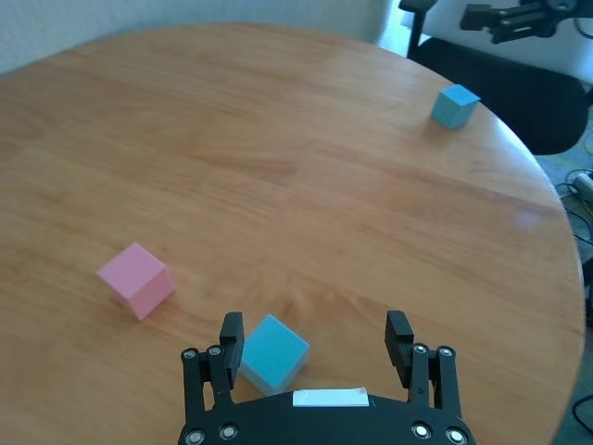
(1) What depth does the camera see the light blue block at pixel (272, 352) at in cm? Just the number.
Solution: 20.0
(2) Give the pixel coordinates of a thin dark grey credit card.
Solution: no thin dark grey credit card visible
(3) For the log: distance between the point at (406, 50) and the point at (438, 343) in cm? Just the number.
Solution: 135.7
